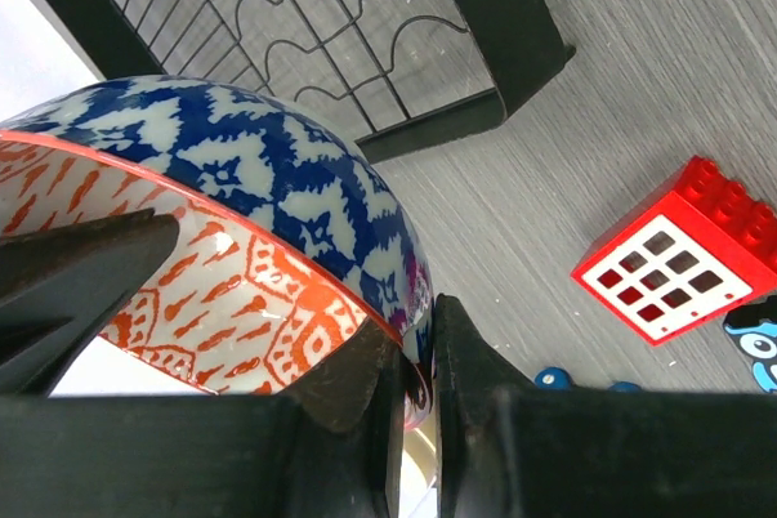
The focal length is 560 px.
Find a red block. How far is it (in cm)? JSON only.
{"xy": [697, 254], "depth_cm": 26.1}
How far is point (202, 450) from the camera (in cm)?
3.1
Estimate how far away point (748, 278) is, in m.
0.252
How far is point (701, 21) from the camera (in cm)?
22.9
